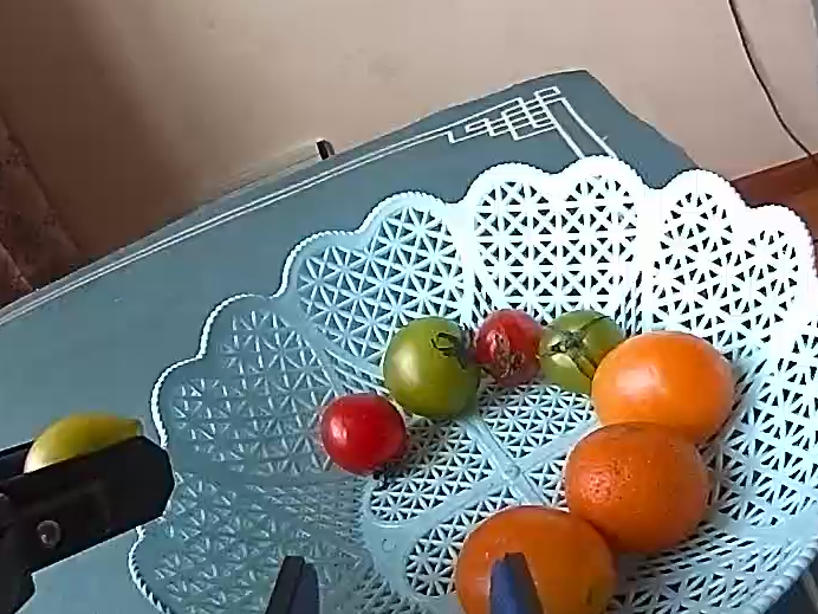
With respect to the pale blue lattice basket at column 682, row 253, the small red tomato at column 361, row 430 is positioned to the left in the frame.
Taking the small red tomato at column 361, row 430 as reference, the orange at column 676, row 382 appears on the right side in the photo.
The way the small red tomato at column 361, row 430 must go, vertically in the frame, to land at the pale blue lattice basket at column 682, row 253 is up.
